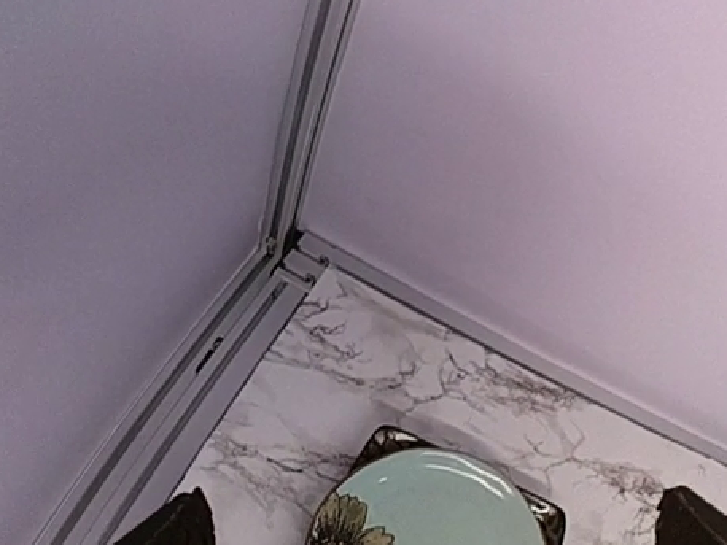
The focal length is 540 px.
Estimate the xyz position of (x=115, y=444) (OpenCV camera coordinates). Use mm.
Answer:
(-218, 149, 421)

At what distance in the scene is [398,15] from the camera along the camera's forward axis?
0.382 meters

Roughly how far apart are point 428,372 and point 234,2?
36.3 cm

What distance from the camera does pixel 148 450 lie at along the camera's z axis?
1.346 feet

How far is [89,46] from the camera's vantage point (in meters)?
0.206

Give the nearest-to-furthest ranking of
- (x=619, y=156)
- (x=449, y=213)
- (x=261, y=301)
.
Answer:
(x=619, y=156), (x=449, y=213), (x=261, y=301)

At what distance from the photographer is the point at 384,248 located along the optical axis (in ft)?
1.823

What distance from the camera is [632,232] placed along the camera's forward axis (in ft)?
1.362

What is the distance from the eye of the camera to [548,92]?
1.219ft

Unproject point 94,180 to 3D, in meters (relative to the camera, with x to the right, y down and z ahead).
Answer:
(-0.145, -0.047, 0.263)

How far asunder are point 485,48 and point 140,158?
10.06 inches

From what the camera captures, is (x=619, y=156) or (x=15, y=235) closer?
(x=15, y=235)

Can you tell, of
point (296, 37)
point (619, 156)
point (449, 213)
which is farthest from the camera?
point (449, 213)

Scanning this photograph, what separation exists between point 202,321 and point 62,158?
302 millimetres

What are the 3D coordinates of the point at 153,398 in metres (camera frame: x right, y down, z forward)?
(-0.191, 0.113, 0.454)

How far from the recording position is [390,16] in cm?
38.6

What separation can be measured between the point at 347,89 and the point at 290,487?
0.336 meters

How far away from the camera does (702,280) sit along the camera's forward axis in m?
0.410

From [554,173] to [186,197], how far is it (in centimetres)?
28.9

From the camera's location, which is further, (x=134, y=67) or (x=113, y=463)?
(x=113, y=463)

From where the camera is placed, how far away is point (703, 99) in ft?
1.035

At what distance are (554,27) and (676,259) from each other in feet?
0.744

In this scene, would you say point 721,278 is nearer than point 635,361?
Yes
